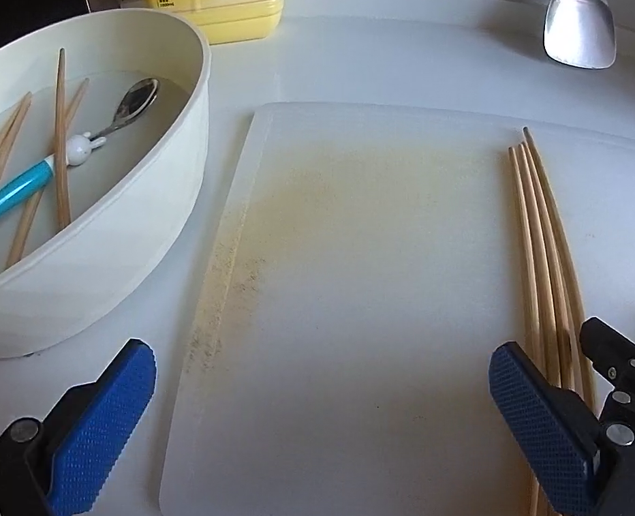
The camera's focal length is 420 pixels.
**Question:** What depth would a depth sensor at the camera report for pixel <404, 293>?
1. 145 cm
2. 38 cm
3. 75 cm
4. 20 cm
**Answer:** 4.

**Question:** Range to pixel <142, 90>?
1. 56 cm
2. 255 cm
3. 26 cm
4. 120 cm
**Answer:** 3.

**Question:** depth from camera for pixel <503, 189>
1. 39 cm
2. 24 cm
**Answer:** 2.

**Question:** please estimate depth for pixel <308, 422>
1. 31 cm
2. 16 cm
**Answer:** 2.

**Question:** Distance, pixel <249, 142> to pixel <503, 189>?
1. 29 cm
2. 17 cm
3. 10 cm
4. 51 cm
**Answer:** 2.

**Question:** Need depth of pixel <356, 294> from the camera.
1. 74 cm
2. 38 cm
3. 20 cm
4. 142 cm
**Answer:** 3.

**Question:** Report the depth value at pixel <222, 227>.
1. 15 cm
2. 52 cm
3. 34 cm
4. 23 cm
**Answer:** 4.

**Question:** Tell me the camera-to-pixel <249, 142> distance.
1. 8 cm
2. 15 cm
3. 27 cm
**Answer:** 3.

